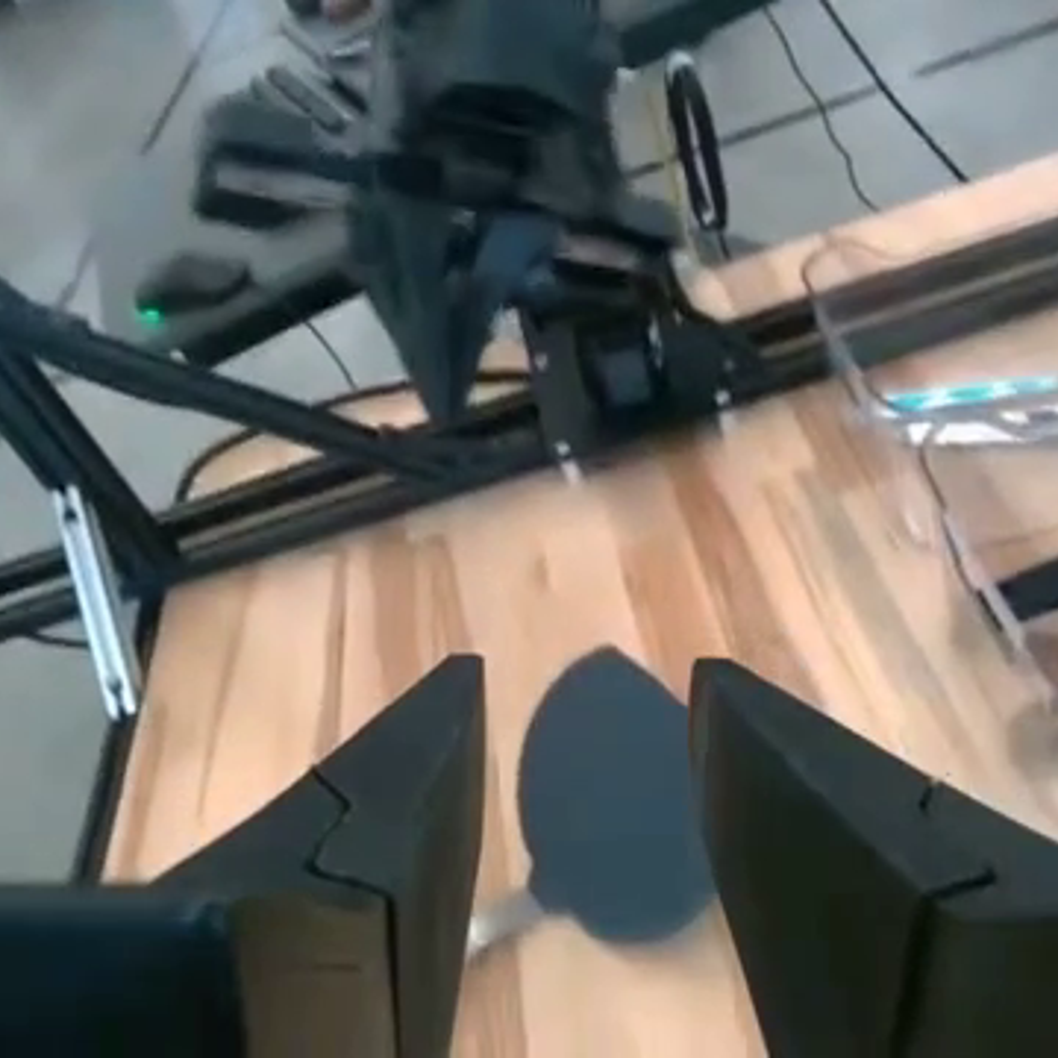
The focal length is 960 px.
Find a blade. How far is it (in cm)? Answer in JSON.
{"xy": [609, 794], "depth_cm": 42.6}
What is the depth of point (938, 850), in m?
0.063
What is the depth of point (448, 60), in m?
0.324
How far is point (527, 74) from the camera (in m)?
0.310
